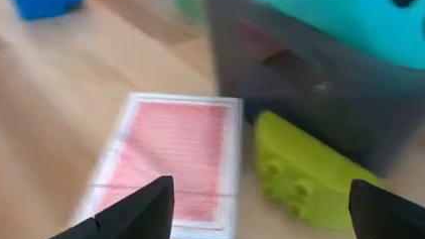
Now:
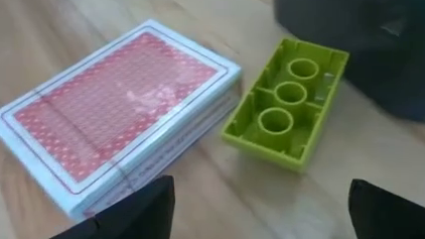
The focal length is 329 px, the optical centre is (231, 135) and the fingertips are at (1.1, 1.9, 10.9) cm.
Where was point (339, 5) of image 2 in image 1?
[264, 90]
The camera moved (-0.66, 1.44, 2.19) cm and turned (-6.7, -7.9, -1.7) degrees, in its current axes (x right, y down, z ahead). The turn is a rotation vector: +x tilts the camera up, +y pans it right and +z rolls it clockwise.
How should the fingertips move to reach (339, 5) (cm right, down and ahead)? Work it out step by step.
In image 1: (264, 90)
Lens distortion: small
With the camera's turn undone = (264, 90) rotated by (6.7, 7.9, 1.7) degrees = (314, 50)
Parallax in y = 50 - 5 = 45 px
Pixels from centre = 50 - 135 = -85 px
Depth = (focal length * move down - pixels from centre * move ahead) / parallax = (329 * 1.44 - (-85) * 2.19) / 45 = (473.76 - (-186.15)) / 45 = 659.91 / 45 = 14.7 cm
Right of the camera = (x - centre x) * depth / focal length = (339 - 231) * 14.7 / 329 = 4.8 cm
Down from the camera = (y - centre y) * depth / focal length = (5 - 135) * 14.7 / 329 = -5.8 cm
Offset = (right, down, depth) - fingertips = (4.8, -5.8, 14.7) - (1.1, 1.9, 10.9) = (3.7, -7.7, 3.8) cm
Would the fingertips close on that exact spot? no
